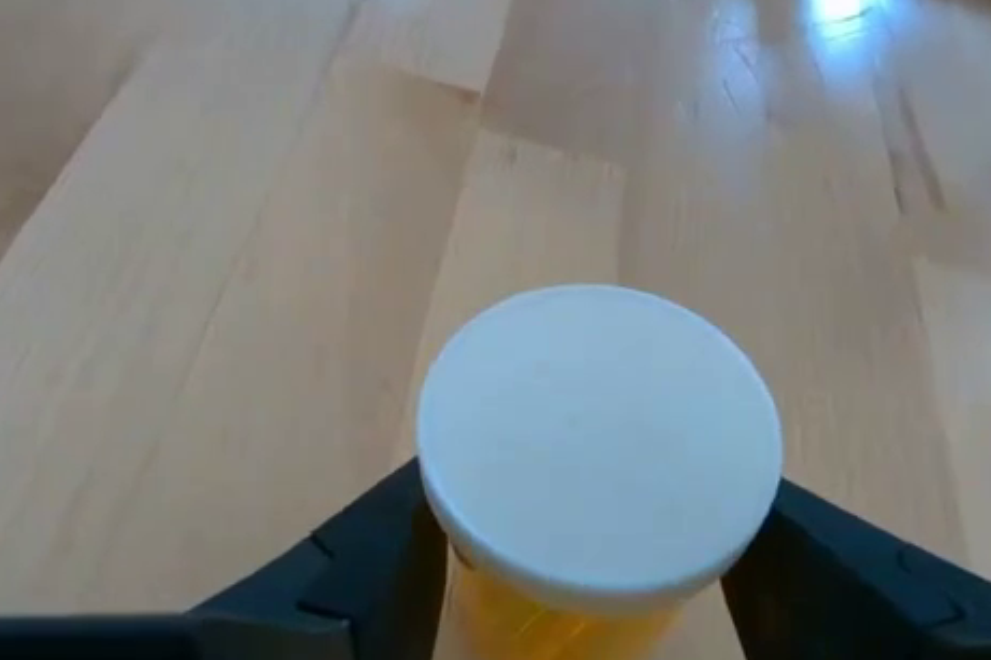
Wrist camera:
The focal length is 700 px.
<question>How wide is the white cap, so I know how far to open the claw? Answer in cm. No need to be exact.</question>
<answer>4</answer>
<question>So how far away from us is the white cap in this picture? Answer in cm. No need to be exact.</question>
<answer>8</answer>
